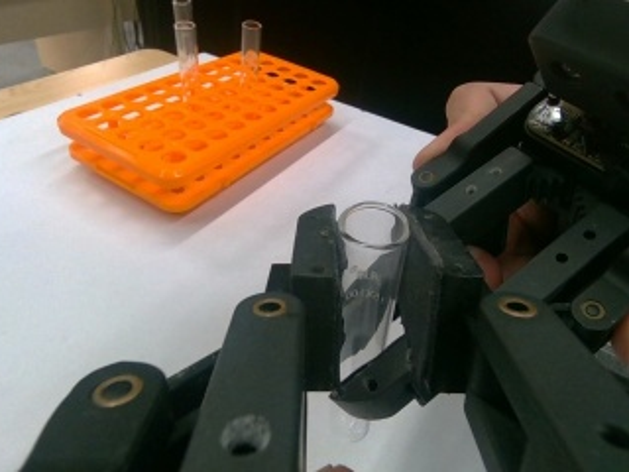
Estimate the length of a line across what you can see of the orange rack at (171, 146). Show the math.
Physical size ≈ 23.9 cm
Edges: (97, 171), (337, 88)
Size in the image = √((337 − 97)² + (171 − 88)²) = 254 px
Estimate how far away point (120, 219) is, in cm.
31.8
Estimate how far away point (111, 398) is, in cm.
5.8
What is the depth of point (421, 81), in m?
1.00
